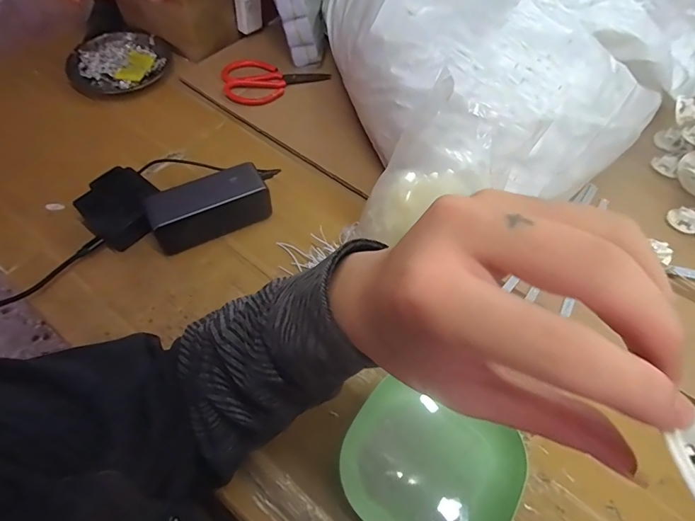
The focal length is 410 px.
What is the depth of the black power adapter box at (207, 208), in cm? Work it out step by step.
Edge pixels: (151, 228), (265, 184)
True span ≈ 14.0 cm
Span in pixels = √((265 − 151)² + (228 − 184)²) = 122 px
Distance from the camera = focal length × true span ÷ span in pixels = 410 × 14.0 ÷ 122 = 47.0 cm
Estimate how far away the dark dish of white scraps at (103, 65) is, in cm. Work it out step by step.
Edge pixels: (65, 70), (170, 55)
True span ≈ 16.2 cm
Span in pixels = √((170 − 65)² + (70 − 55)²) = 106 px
Distance from the camera = focal length × true span ÷ span in pixels = 410 × 16.2 ÷ 106 = 62.7 cm
